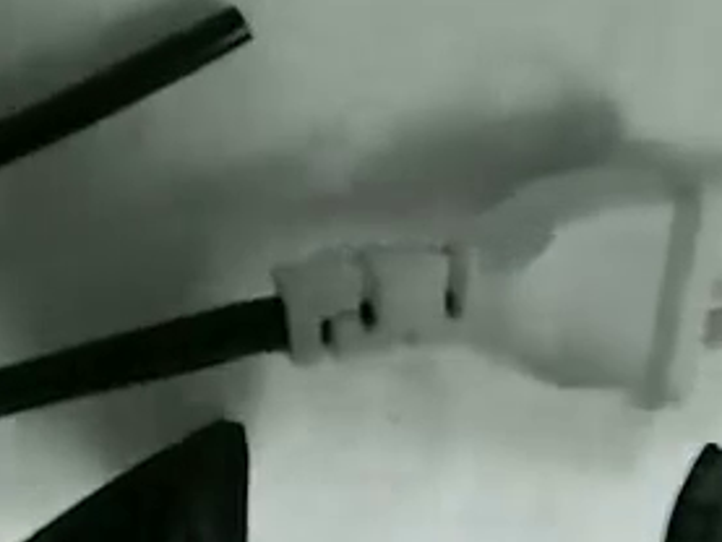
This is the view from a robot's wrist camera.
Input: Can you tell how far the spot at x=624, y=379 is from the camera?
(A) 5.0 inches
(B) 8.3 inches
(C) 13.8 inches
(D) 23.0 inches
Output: A
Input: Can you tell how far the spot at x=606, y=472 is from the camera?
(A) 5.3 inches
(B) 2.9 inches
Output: A
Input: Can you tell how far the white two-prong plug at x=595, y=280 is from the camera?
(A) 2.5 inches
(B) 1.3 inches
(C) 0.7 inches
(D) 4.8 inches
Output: D
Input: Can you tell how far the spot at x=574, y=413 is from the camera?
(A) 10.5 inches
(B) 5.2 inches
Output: B
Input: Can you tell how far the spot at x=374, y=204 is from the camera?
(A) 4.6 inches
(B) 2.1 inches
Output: A
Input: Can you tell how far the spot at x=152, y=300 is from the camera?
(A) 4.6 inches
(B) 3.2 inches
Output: A
